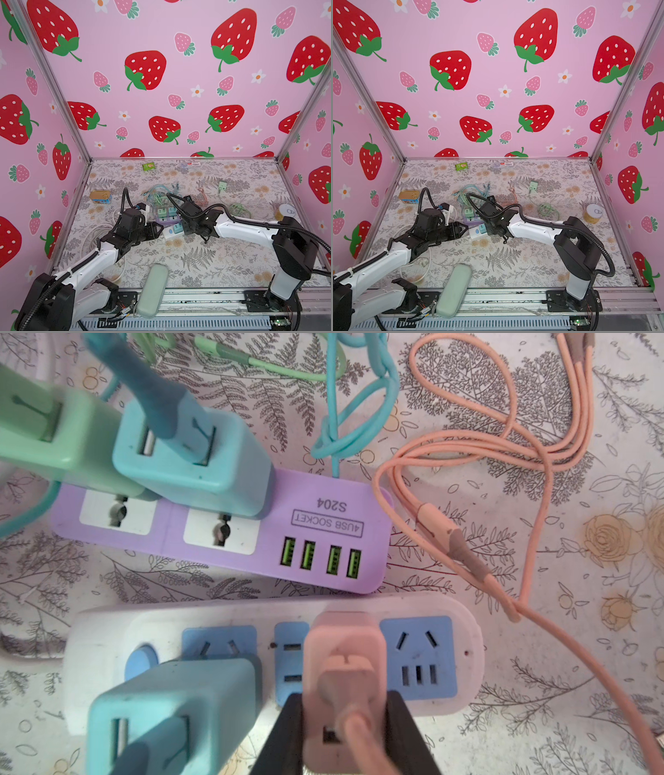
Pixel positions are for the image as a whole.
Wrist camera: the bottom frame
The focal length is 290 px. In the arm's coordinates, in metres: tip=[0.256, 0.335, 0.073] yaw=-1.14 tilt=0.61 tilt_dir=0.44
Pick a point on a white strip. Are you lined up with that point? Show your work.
White strip: at (108, 624)
Going straight down, the gripper lands at: (341, 710)
Error right in the image: about -0.108 m
Error up in the image: about 0.022 m
Image right, in the arm's axes = (cos(yaw), sin(yaw)) = (cos(-1.14), sin(-1.14)) = (0.418, -0.909)
Image up, in the arm's axes = (-sin(yaw), cos(yaw)) = (0.909, 0.418)
Move = error right * image right + error up * image up = -0.108 * (0.418, -0.909) + 0.022 * (0.909, 0.418) = (-0.025, 0.107) m
New position = tip + move = (0.256, 0.335) + (-0.025, 0.107) = (0.231, 0.442) m
Length of the move = sqrt((-0.025)^2 + 0.107^2) = 0.110 m
Lined up (within 0.02 m)? 0.110 >= 0.02, so no
